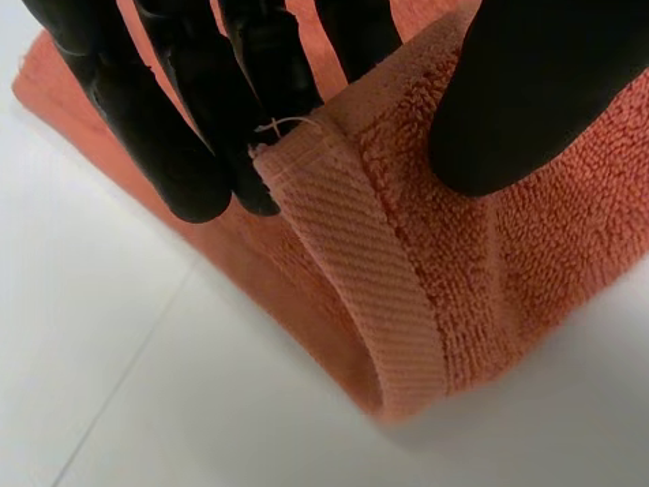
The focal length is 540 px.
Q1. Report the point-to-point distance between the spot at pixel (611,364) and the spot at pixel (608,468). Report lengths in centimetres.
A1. Somewhere around 2.3 cm.

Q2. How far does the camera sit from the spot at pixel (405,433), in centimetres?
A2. It's about 14.8 cm away.

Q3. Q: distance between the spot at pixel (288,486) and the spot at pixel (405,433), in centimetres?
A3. Around 4.0 cm, point to point.

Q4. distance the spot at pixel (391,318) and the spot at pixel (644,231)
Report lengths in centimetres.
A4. That's roughly 7.0 cm.

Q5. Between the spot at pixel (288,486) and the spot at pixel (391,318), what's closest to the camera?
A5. Looks like the spot at pixel (391,318).

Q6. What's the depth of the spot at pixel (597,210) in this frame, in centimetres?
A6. Somewhere near 13.8 cm.

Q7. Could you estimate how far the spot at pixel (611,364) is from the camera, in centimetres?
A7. It's 12.9 cm away.

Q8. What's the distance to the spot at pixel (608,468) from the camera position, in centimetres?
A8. It's 12.3 cm away.

